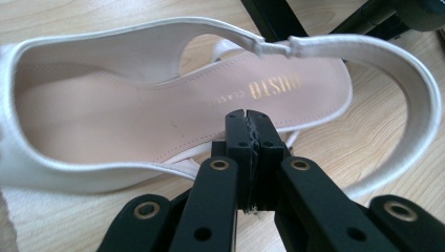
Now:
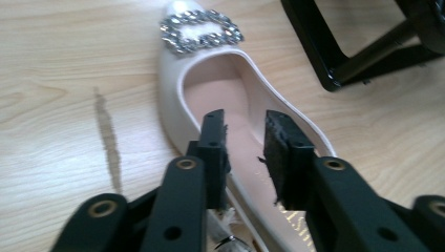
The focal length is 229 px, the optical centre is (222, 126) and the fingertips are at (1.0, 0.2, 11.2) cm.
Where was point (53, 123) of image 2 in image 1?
out of view
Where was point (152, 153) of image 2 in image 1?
[65, 214]
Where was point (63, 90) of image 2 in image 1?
out of view
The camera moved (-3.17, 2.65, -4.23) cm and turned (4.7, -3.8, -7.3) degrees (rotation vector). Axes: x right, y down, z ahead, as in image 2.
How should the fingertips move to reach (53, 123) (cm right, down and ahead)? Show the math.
In image 1: out of view, so can't triangulate
Depth ≈ 15.2 cm
Right of the camera ≈ -11.4 cm
Down from the camera ≈ -0.2 cm
Offset = (right, down, depth) - fingertips = (-11.4, -0.2, 15.2) - (1.0, 0.2, 11.2) = (-12.4, -0.4, 4.0) cm
Between the fingers? no
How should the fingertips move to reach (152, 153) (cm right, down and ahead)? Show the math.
In image 1: (65, 214)
Lens distortion: small
Without the rotation = (65, 214) rotated by (-4.7, 3.8, 7.3) degrees = (71, 212)
Disparity in x = 71 - 152 = -81 px
Pixels from centre = 71 - 222 = -151 px
Depth = (focal length * move right - pixels from centre * move ahead) / disparity = (229 * (-3.17) - (-151) * (-4.23)) / (-81) = (-725.93 - 638.73) / (-81) = -1364.66 / (-81) = 16.8 cm
Right of the camera = (x - centre x) * depth / focal length = (152 - 222) * 16.8 / 229 = -5.1 cm
Down from the camera = (y - centre y) * depth / focal length = (153 - 126) * 16.8 / 229 = 2.0 cm
Offset = (right, down, depth) - fingertips = (-5.1, 2.0, 16.8) - (1.0, 0.2, 11.2) = (-6.1, 1.8, 5.6) cm
Between the fingers? no
